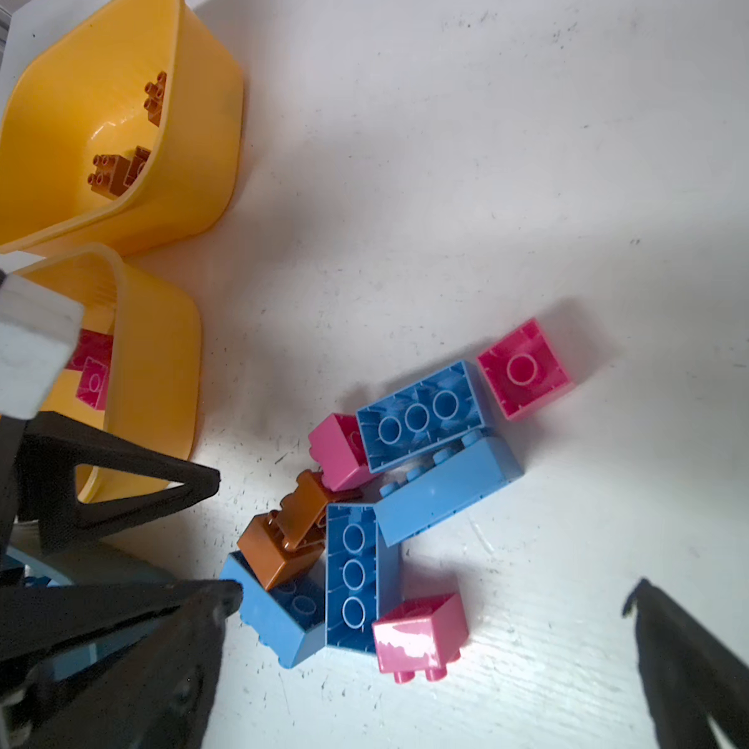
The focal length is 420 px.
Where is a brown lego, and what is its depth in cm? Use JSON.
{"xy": [276, 565], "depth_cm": 21.5}
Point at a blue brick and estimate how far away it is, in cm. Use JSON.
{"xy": [284, 615], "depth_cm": 20.9}
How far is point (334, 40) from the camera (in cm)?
29.6
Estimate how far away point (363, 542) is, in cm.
20.6
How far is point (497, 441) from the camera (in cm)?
18.4
